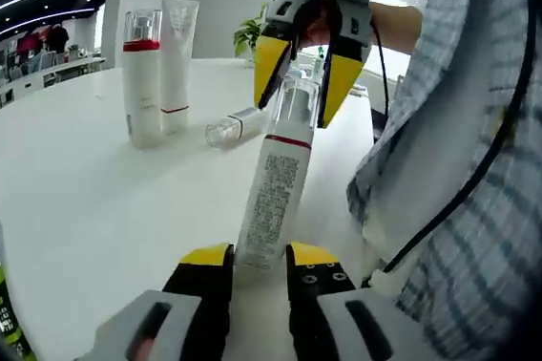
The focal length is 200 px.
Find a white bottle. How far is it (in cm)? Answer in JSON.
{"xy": [275, 197], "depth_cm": 9.8}
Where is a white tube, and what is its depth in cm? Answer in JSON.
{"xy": [179, 10], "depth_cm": 19.3}
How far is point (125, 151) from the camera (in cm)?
21.2
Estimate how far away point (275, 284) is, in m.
0.111
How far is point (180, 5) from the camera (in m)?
0.190
